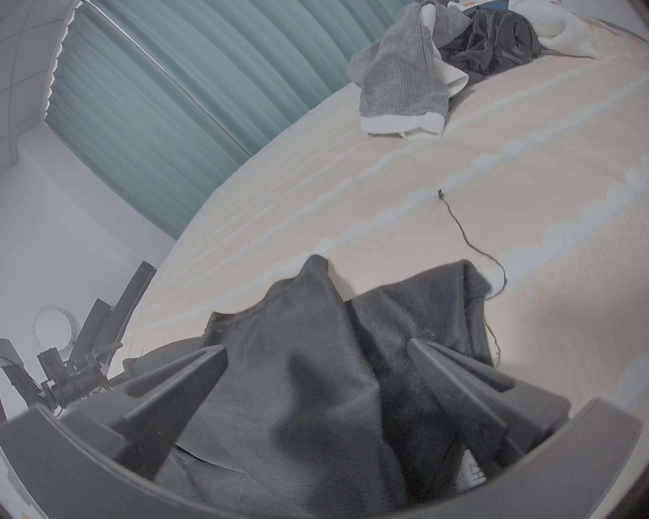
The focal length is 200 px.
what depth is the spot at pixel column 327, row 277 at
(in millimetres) I'd say 134 mm.
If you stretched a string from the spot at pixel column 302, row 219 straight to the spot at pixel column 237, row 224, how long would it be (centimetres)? The distance is about 22.1 cm.
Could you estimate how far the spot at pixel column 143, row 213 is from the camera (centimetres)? Maybe 182.0 cm.
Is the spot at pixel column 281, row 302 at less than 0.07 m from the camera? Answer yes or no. No.
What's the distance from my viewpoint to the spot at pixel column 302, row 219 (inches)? Depth: 8.9 in.
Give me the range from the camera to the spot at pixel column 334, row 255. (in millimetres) Roughly 159 mm from the viewpoint.
